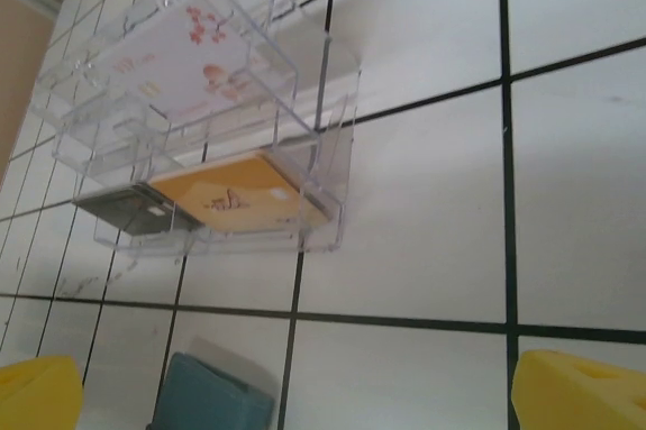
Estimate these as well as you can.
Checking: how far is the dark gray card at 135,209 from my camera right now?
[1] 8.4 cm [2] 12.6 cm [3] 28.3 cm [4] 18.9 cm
3

